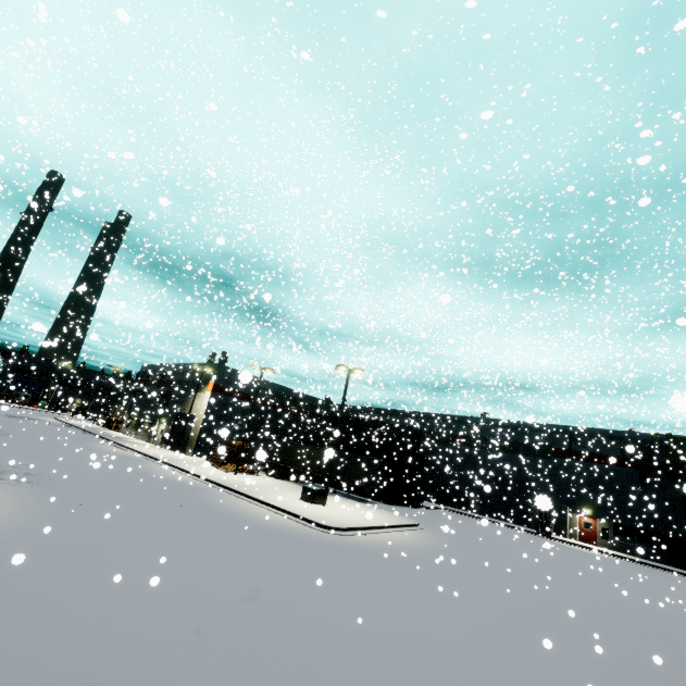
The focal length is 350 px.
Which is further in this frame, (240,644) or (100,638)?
(240,644)

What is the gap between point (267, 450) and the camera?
1632 inches

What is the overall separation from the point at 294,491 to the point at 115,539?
1796 cm

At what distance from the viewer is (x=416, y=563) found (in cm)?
1550

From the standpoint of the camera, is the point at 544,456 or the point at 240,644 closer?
the point at 240,644

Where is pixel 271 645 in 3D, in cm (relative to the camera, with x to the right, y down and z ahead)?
(-151, 638, 722)

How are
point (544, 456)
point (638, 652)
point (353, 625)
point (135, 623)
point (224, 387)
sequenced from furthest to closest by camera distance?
point (224, 387) → point (544, 456) → point (638, 652) → point (353, 625) → point (135, 623)

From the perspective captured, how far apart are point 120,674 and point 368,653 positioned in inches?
192

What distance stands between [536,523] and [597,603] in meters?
23.7

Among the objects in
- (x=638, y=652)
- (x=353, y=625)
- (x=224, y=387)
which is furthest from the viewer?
(x=224, y=387)

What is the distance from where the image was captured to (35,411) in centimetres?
6439

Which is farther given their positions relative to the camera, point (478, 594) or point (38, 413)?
point (38, 413)

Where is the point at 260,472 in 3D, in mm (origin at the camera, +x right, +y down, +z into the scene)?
(-8808, 13995, 36839)

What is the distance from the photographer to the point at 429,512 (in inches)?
1354

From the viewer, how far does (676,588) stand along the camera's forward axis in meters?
21.8

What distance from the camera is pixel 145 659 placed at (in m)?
6.04

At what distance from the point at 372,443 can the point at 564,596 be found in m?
24.0

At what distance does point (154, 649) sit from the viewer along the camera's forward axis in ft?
20.8

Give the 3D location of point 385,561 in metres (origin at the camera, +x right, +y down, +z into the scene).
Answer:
(1.82, 9.47, 14.85)

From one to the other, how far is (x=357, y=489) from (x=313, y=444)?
919 centimetres

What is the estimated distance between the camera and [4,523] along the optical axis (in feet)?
35.0

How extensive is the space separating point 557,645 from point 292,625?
7.93m

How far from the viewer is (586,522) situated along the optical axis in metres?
33.4
